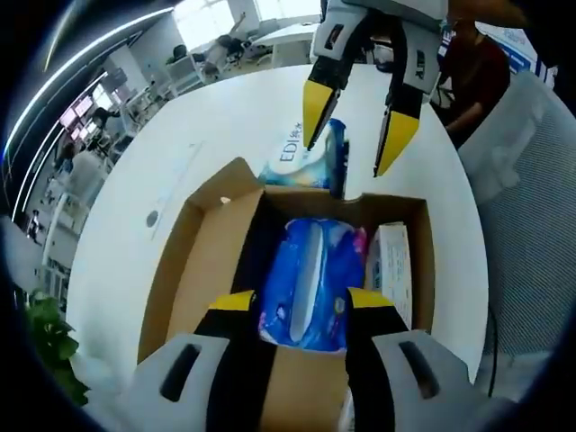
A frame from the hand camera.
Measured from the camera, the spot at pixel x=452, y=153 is 26.6 cm away.
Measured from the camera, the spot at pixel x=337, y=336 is 13.4 cm away.
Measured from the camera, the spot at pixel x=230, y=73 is 303.2 cm away.
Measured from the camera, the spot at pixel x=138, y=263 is 26.8 cm away.
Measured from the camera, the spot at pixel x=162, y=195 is 34.4 cm away.
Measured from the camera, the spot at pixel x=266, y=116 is 40.9 cm away.
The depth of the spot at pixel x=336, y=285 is 15.4 cm.
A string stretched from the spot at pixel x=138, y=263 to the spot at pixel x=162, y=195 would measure 15.6 cm.
